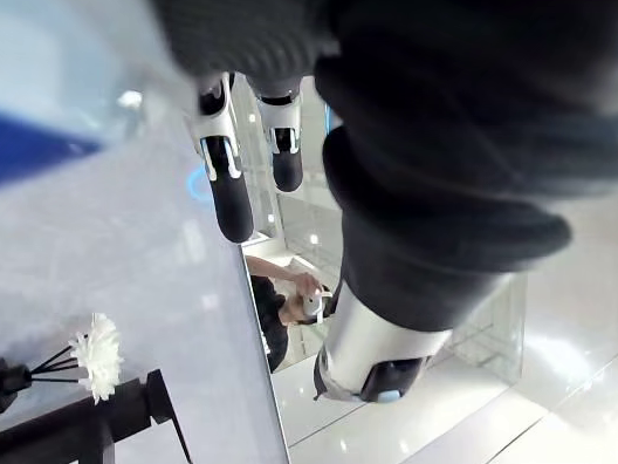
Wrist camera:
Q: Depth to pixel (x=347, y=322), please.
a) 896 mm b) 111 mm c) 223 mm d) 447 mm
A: b)
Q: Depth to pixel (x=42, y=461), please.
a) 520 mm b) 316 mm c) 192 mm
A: b)
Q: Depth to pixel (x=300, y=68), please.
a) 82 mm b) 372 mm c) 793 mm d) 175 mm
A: a)
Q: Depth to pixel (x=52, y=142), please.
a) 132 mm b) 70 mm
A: a)
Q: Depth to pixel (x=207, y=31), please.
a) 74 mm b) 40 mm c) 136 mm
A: a)
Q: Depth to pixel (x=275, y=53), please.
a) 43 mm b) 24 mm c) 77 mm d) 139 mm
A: c)
